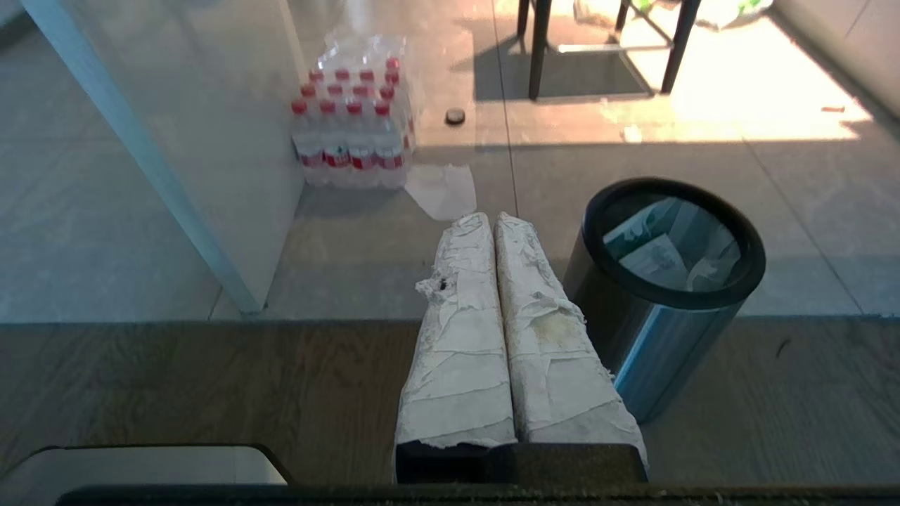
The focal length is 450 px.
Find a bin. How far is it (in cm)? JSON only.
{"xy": [668, 294], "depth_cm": 50.5}
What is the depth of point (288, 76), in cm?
106.4
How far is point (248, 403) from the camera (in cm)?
78.5
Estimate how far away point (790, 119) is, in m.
1.282
